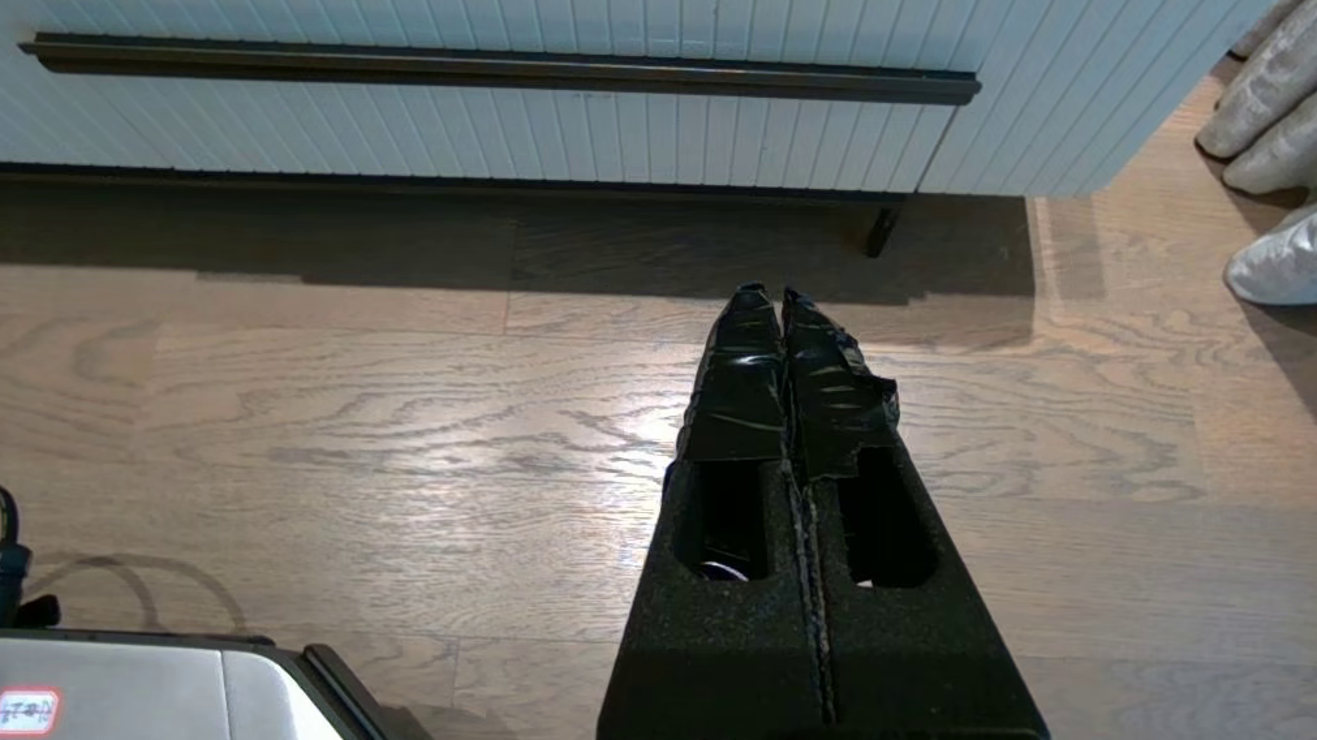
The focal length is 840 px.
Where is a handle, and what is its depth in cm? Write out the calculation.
Position in the image: (499, 69)
Edges: (23, 51), (979, 91)
Apparent span = sqrt((979 - 23)^2 + (91 - 51)^2) = 957 px
True span: about 59.6 cm
Depth = focal length * true span / apparent span = 840 * 59.6 / 957 = 52.3 cm
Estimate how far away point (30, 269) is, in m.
0.759
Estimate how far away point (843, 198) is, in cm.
69.9
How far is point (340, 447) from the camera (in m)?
0.709
